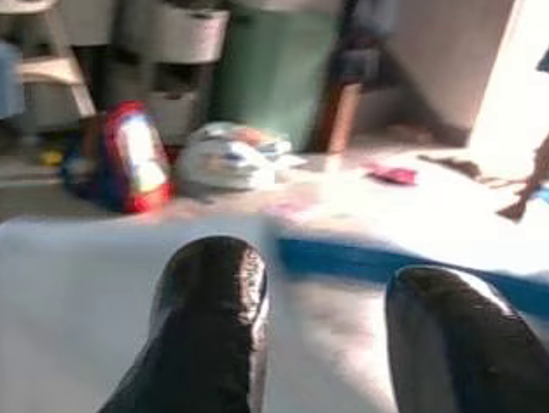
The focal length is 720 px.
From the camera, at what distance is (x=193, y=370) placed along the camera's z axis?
0.217 ft

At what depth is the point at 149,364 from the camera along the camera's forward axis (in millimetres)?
68

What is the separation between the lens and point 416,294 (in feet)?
0.299

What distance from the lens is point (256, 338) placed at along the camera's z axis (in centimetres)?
7.6
